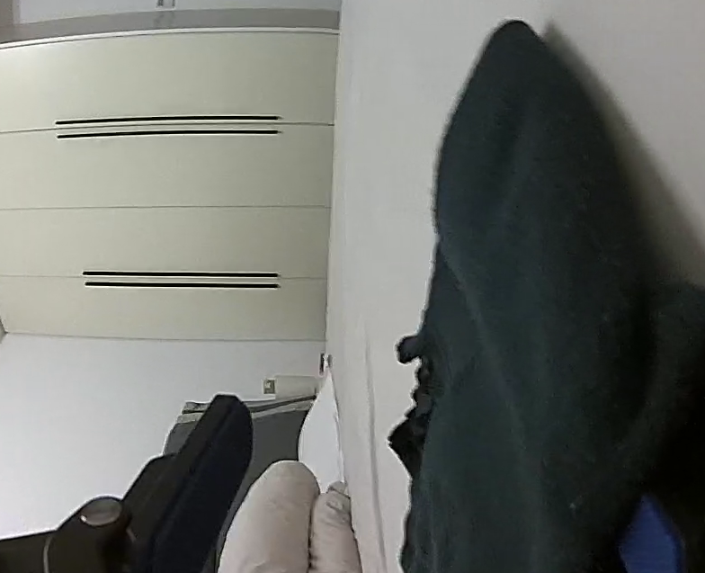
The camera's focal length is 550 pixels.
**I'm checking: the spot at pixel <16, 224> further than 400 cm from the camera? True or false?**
False.

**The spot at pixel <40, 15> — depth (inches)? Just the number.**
91.2

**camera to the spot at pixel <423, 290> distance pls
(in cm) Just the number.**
38.0

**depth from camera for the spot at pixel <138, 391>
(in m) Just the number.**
2.560

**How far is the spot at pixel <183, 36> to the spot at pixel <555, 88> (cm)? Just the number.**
224.1

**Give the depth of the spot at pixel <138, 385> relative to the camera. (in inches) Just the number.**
102.1

